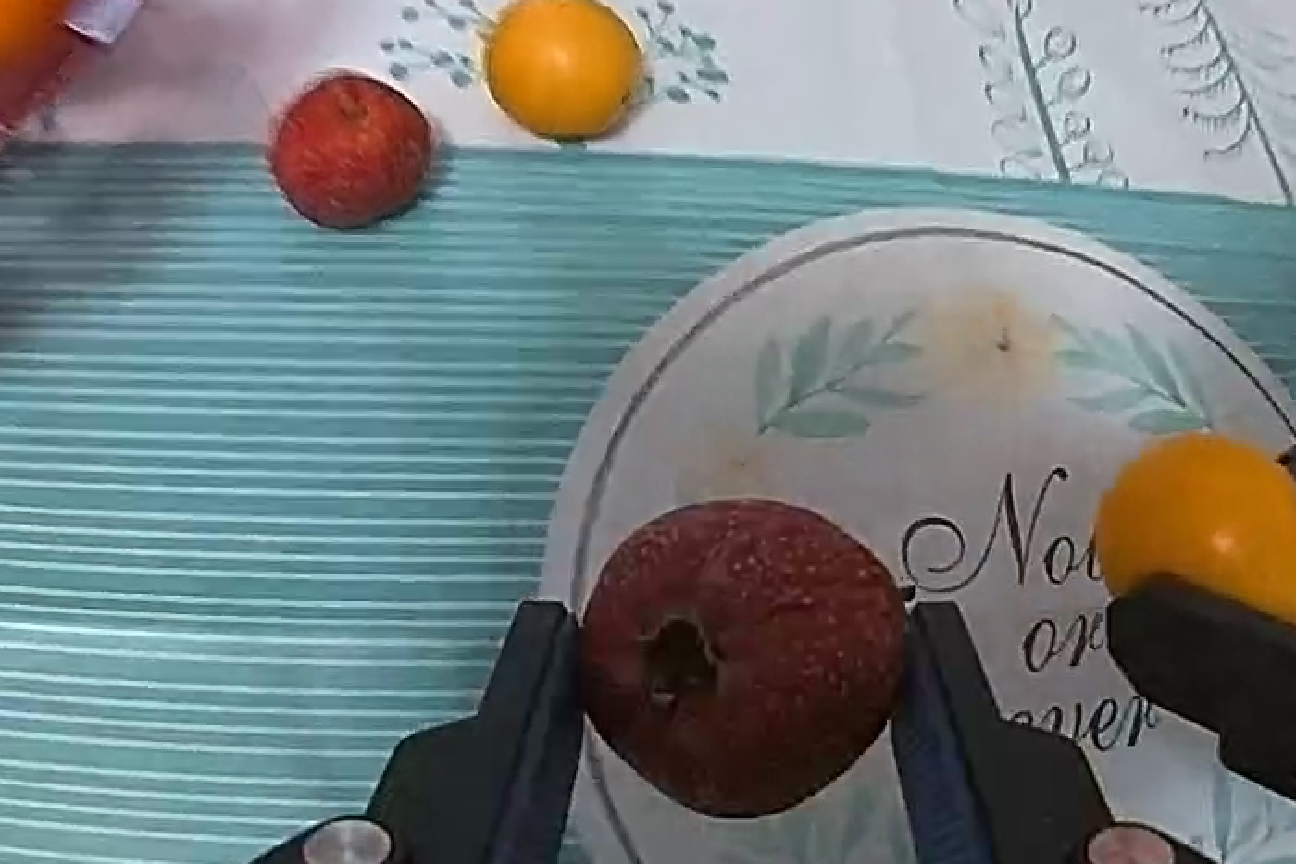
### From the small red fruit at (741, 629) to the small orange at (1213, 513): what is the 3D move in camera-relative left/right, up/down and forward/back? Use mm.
right: 62, up: 6, forward: 31

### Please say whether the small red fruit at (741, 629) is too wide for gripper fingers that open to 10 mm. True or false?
true

